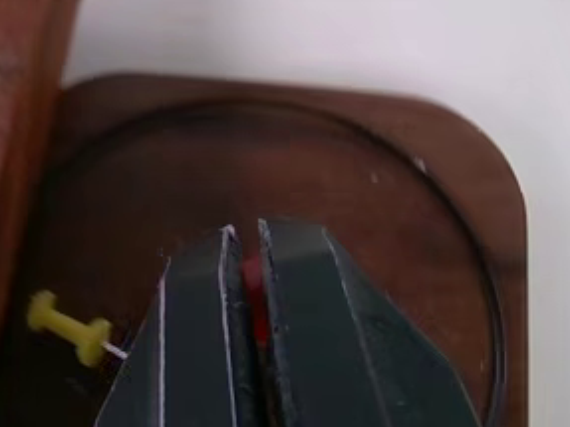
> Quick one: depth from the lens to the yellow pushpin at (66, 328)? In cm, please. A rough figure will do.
12 centimeters.
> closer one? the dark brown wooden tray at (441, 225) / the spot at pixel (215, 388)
The spot at pixel (215, 388).
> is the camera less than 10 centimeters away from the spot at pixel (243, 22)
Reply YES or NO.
NO.
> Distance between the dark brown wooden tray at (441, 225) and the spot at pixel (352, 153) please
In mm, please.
21 millimeters.
